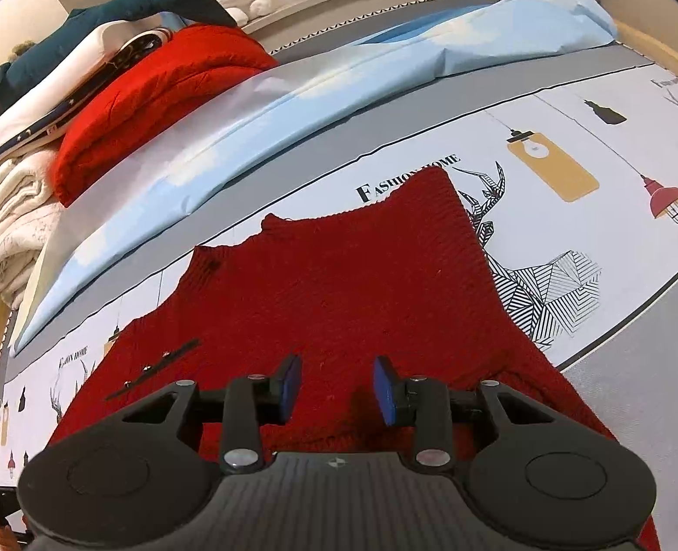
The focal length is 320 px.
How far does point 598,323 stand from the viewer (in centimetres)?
19.3

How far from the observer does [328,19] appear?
2.735 ft

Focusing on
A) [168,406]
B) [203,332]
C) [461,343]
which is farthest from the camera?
[203,332]

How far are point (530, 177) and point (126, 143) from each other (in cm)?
69.1

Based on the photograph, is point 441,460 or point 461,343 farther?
point 461,343

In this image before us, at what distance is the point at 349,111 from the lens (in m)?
0.464

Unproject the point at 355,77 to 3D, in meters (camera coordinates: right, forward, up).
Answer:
(0.030, 0.497, 0.348)

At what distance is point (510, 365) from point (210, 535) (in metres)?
0.203

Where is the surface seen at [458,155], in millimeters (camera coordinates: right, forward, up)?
(138, 343, 140)

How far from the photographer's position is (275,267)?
1.060ft

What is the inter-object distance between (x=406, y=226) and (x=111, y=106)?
590 mm

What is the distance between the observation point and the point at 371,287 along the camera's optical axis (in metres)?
0.265

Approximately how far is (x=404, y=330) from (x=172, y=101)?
0.579 metres

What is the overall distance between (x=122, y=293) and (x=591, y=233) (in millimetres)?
631

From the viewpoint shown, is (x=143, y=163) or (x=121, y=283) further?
(x=143, y=163)

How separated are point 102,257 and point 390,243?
0.566m

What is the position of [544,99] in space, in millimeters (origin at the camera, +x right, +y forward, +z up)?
(294, 349, 255)

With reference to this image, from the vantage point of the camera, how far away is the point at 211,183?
492 millimetres

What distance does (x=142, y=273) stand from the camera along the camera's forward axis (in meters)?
0.456

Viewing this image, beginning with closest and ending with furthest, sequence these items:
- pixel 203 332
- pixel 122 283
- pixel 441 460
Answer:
pixel 441 460 → pixel 203 332 → pixel 122 283

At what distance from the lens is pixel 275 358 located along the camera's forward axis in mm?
258

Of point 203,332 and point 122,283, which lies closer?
point 203,332

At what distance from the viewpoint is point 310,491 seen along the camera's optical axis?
47 mm
